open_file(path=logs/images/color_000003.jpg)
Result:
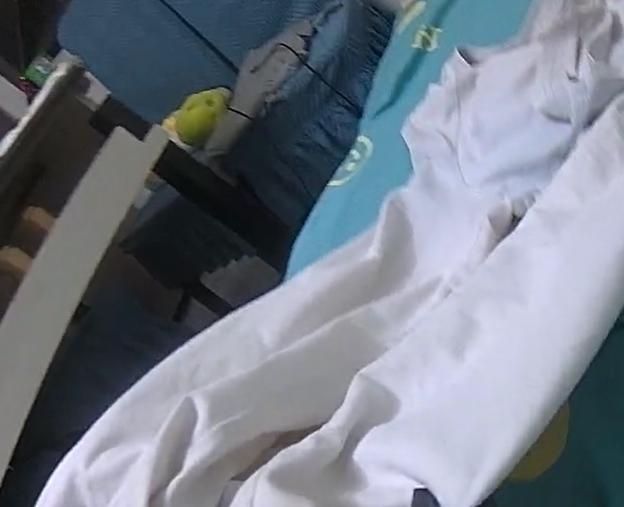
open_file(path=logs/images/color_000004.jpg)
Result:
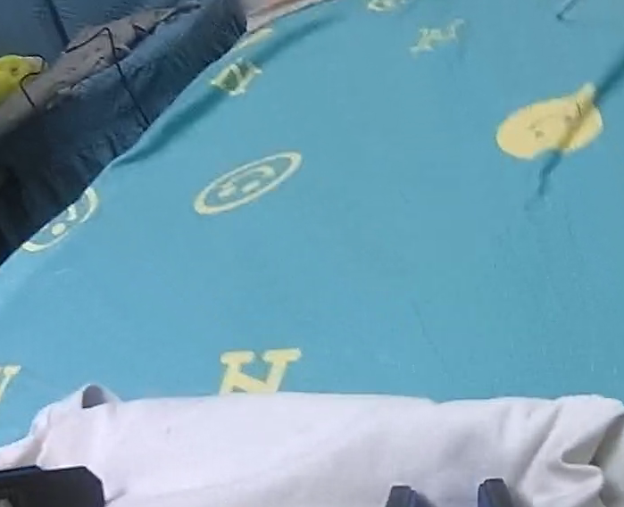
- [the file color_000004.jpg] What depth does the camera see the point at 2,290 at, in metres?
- 0.50 meters
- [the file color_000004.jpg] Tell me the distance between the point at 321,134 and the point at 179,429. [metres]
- 0.31 meters
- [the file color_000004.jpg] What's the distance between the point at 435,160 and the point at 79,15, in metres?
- 1.18 meters
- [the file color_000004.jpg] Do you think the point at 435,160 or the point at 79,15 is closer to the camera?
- The point at 435,160
